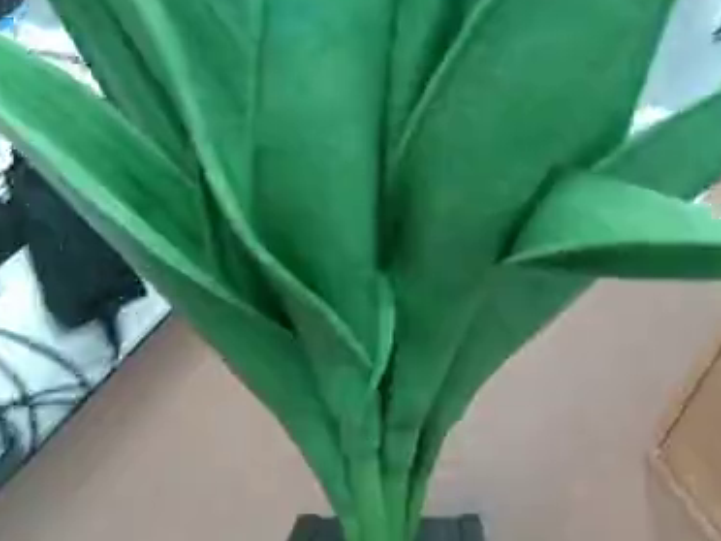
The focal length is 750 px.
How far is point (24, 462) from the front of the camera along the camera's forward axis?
1.934 feet

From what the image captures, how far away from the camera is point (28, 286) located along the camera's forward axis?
733mm

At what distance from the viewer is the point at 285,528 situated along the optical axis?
567mm

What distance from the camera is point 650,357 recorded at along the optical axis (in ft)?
2.486

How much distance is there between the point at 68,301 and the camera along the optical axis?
2.278 feet

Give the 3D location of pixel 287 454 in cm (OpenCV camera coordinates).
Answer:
(-5.9, 15.2, 61.8)

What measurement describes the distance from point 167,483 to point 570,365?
0.394m

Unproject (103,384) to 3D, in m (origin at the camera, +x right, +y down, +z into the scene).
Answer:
(-0.217, 0.098, 0.657)

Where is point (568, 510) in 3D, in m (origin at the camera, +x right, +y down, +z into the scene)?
(0.174, 0.201, 0.603)

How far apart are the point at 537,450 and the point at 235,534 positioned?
0.269 metres

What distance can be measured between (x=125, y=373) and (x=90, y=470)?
0.101 m

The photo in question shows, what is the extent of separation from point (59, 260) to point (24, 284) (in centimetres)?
6.1

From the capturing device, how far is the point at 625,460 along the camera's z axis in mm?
649

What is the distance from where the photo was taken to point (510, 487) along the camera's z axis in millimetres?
615

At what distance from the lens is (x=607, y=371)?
28.94 inches

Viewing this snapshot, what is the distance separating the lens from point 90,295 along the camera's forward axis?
2.280 feet
